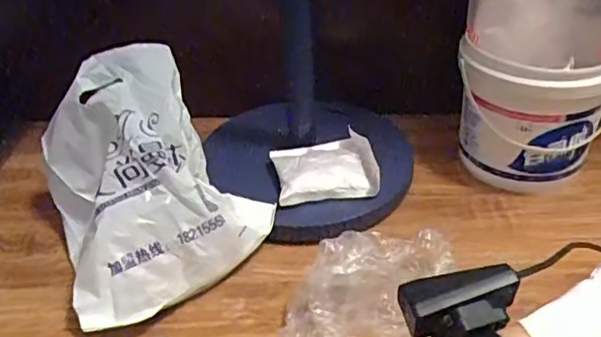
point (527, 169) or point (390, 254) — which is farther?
point (527, 169)

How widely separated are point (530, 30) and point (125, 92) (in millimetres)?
542

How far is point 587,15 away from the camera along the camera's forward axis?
2.553 feet

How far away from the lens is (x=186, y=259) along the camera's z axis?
0.647m

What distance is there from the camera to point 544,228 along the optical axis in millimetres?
751

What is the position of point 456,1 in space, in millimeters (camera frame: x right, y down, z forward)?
(196, -211, 725)

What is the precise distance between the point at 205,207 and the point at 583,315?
416mm

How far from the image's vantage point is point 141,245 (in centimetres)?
63.0

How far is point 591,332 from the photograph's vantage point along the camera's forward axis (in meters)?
0.334

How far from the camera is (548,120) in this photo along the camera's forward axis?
0.738 m

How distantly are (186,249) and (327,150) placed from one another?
0.822 feet

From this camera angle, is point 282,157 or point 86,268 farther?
point 282,157

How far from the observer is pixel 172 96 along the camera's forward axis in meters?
0.678

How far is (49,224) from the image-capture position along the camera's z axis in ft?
2.536

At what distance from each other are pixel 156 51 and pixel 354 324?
1.303 feet

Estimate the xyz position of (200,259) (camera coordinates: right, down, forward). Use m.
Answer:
(-0.113, 0.103, 0.653)

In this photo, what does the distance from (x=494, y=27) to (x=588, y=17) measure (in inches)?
5.04

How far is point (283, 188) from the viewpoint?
2.387ft

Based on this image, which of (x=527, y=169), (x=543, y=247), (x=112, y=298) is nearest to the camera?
(x=112, y=298)

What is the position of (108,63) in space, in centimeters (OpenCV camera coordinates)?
(-23.0, -12.6, 69.2)

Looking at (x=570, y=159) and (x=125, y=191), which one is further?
(x=570, y=159)

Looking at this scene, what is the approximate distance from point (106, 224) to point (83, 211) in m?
0.106

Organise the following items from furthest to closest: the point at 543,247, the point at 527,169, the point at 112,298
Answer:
the point at 527,169, the point at 543,247, the point at 112,298
